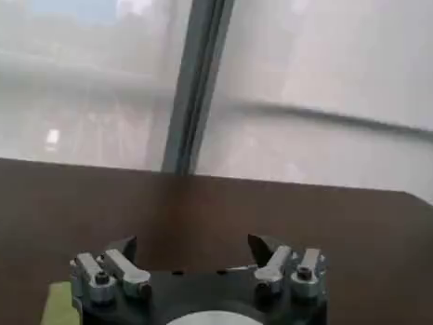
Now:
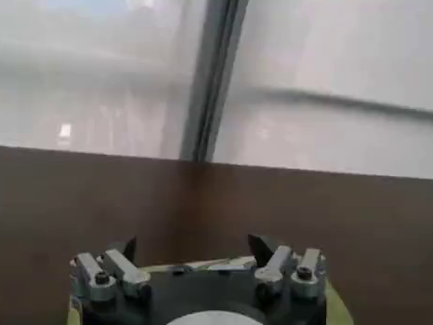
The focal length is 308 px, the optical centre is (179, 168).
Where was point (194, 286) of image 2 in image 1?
on the gripper
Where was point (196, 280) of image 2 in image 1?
on the gripper
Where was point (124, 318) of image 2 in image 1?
on the gripper
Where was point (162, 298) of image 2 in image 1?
on the gripper
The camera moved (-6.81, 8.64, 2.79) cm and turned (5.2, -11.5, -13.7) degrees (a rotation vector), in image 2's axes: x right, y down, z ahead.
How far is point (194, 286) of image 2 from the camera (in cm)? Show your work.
In image 1: it moves with the camera, so can't triangulate
Depth by eye ≈ 13.2 cm
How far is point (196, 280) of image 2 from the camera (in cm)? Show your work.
In image 1: it moves with the camera, so can't triangulate
Depth by eye ≈ 13.5 cm
